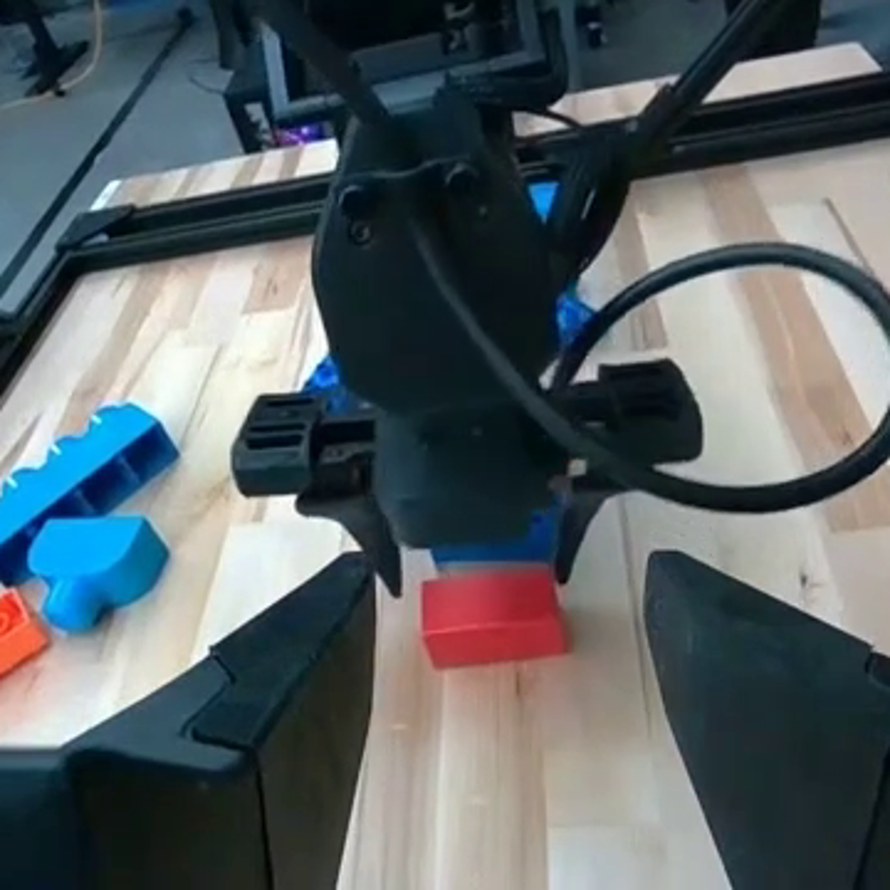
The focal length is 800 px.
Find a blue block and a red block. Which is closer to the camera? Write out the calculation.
Blue block: pixel (100, 466), depth ≈ 47.7 cm
Red block: pixel (490, 609), depth ≈ 35.3 cm
Compare the depths: 35.3 < 47.7
Answer: red block
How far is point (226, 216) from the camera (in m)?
0.736
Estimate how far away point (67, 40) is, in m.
4.289
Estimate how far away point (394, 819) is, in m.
0.324
